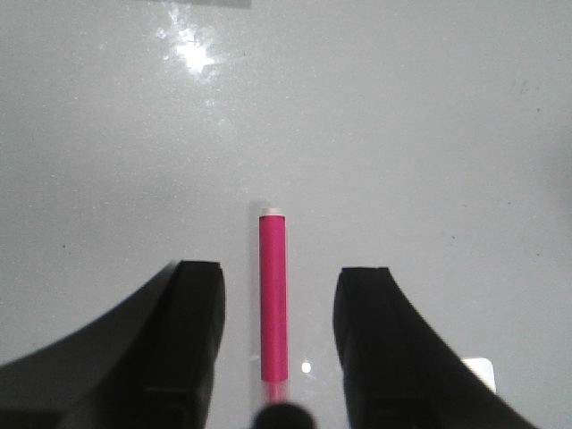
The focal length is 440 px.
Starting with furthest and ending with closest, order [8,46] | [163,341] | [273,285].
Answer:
1. [8,46]
2. [273,285]
3. [163,341]

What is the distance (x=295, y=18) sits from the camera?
0.969ft

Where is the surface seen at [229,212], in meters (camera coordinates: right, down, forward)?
(-0.036, 0.011, 0.271)

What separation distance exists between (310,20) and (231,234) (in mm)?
153

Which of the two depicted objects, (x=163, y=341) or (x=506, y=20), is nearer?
(x=163, y=341)

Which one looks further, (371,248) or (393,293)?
(371,248)

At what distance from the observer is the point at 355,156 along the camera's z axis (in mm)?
281

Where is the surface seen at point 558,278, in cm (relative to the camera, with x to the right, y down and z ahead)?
(17.0, 5.2, 27.6)

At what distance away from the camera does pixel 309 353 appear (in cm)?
26.1

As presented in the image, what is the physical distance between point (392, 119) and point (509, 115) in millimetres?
78

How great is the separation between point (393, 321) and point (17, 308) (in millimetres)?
244

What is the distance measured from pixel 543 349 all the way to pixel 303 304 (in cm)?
14.9

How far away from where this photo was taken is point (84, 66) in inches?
11.06

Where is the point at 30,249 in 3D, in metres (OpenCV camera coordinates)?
(-0.151, 0.033, 0.261)

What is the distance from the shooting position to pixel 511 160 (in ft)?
0.942

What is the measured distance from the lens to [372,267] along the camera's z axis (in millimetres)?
245

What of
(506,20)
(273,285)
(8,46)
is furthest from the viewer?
(506,20)

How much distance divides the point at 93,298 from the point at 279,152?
0.141 m

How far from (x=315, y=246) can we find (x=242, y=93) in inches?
4.28

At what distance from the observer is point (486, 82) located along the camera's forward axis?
0.295m

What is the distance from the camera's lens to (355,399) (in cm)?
8.4

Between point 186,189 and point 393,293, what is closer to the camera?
point 393,293

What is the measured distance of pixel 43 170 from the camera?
10.58 inches
